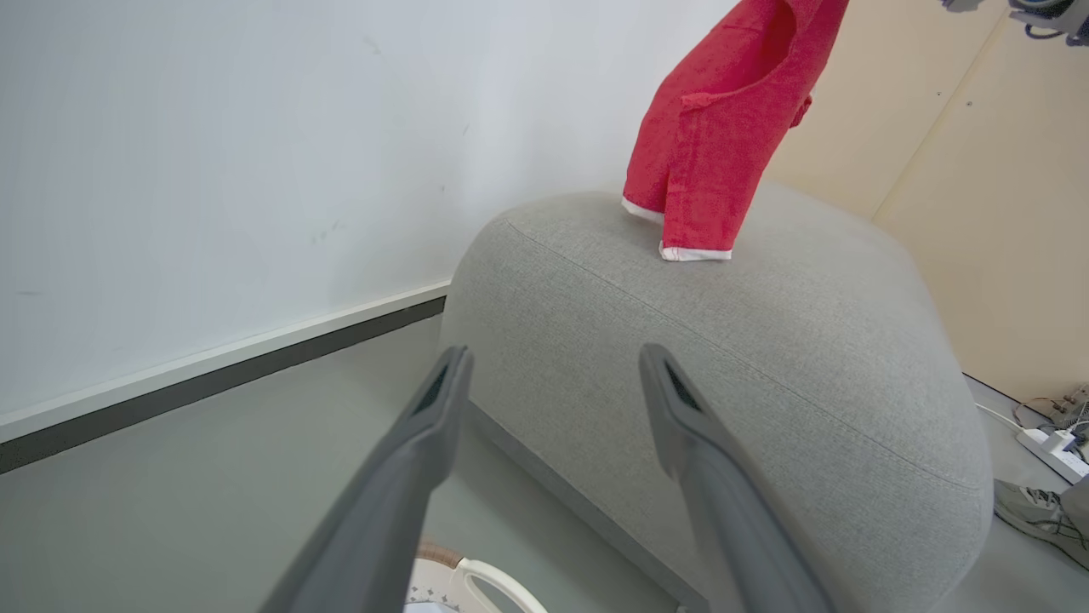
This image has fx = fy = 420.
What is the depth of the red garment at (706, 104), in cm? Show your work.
Real size ≈ 12.9 cm
Edges: (663, 81), (779, 142)
Apparent size = sqrt((779 - 663)^2 + (142 - 81)^2) = 131 px
Depth = focal length * real size / apparent size = 420 * 12.9 / 131 = 41.4 cm
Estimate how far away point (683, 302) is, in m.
0.380
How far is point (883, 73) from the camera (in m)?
1.166
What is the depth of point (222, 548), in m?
0.403
